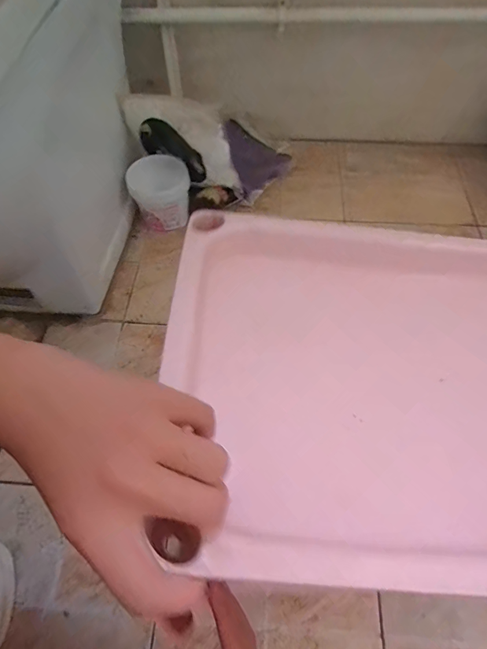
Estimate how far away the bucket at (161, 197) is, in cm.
79.8
